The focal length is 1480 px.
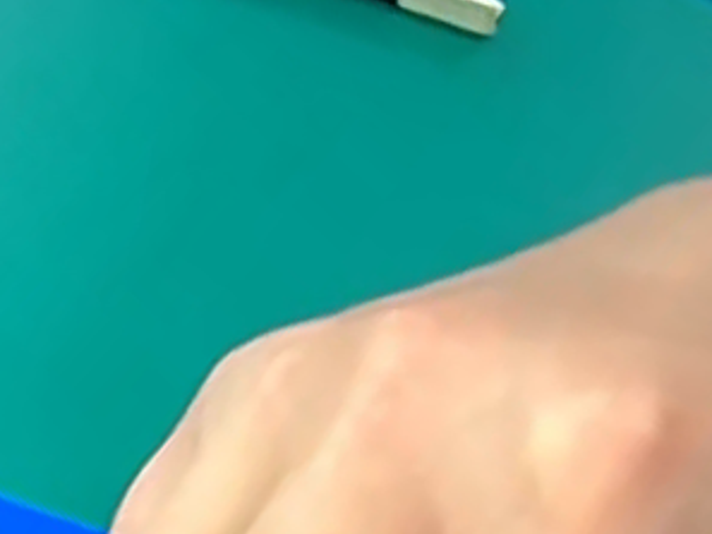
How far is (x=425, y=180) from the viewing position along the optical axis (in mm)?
315

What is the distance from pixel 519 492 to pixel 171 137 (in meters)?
0.184

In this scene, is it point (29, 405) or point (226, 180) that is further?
point (226, 180)

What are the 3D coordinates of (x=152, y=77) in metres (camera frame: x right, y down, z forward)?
(-0.042, -0.039, 0.300)

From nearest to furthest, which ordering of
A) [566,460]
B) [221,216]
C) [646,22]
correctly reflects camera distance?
[566,460], [221,216], [646,22]

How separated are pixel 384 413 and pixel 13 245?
159 mm

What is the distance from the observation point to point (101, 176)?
11.45 inches

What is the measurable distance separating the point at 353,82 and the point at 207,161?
0.037m

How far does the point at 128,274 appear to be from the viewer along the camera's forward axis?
28.6cm

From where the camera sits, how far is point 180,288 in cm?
28.9

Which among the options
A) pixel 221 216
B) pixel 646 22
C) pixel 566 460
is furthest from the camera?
pixel 646 22

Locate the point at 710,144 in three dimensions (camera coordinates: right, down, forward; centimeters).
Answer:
(7.7, -2.7, 32.9)

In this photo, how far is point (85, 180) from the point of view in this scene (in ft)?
0.950

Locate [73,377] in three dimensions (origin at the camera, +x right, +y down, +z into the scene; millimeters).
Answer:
(-53, 20, 273)

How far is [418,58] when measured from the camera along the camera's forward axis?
0.317 m

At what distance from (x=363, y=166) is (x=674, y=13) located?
78mm

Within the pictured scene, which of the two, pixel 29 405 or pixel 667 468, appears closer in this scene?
pixel 667 468

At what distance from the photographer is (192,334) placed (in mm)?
286

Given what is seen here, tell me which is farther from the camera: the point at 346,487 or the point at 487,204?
the point at 487,204

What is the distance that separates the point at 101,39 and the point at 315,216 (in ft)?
0.187

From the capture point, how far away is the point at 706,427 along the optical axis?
0.133 metres

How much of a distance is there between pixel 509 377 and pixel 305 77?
0.184 metres

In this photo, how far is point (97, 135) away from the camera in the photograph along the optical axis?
29.4cm
